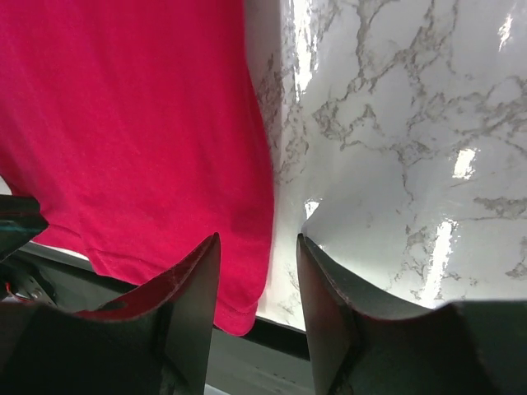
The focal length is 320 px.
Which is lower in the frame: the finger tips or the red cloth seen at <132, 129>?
The finger tips.
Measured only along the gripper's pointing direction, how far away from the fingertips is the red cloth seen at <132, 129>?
0.041 meters.
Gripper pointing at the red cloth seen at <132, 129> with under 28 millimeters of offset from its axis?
No.
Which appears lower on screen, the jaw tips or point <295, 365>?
Point <295, 365>.
